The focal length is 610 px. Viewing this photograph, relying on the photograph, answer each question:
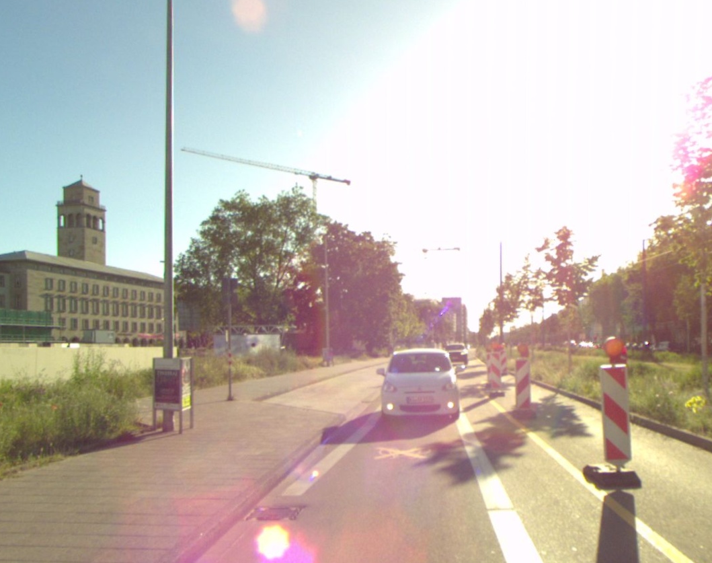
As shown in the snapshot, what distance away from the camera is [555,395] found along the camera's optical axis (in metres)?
17.0

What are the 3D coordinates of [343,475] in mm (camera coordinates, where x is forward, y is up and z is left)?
(8041, -2611, 140)

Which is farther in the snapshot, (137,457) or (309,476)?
(137,457)

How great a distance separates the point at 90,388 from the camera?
14.1m

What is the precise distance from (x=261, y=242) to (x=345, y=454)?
7022 centimetres

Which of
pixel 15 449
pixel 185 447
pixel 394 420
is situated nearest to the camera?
pixel 15 449

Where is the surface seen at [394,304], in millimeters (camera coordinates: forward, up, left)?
(70426, -2797, -4800)

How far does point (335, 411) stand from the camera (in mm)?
15876

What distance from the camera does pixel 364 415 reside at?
48.5 feet

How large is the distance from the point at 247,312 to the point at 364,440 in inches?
2785

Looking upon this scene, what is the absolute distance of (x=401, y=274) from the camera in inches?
2644

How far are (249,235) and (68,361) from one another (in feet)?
201

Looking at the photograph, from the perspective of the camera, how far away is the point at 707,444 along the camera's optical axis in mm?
7947

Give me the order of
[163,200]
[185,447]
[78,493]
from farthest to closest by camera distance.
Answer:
[163,200], [185,447], [78,493]

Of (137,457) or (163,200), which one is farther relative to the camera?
(163,200)

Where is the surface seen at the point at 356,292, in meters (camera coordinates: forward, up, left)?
(68.93, -1.36, -0.38)

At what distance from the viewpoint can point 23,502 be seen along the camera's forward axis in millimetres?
6501

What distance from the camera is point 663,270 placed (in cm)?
7162

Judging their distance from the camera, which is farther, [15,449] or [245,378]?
[245,378]

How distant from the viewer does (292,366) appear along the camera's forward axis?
33.4 metres

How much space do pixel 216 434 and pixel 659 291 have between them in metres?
72.4

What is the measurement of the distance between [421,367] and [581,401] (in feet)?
13.4

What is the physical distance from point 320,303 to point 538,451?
2544 inches
